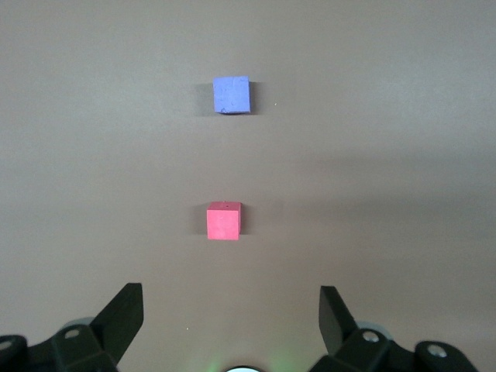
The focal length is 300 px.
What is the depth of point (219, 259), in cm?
64.5
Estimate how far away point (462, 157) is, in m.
0.585
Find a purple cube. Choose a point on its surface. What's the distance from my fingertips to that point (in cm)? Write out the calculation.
Where the fingertips would meet: pixel (231, 302), depth ~ 16.4 cm
Purple cube: pixel (231, 94), depth ~ 51.7 cm
Ahead = object depth - fingertip depth = 51.7 - 16.4 = 35.3 cm
Right of the fingertips ~ -2.3 cm
Down from the fingertips ~ -22.5 cm
Straight-line distance = sqrt(ahead**2 + right**2 + down**2) = sqrt(35.3**2 + (-2.3)**2 + (-22.5)**2) = 41.9 cm
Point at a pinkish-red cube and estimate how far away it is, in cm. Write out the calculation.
Position in the image: (223, 221)
Opposite edges: (223, 201), (223, 239)
Size in the image = 239 - 201 = 38 px
Real size ~ 7.5 cm
Depth = focal length * real size / size in the image = 300 * 7.5 / 38 = 59.2 cm
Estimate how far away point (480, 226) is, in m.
0.613
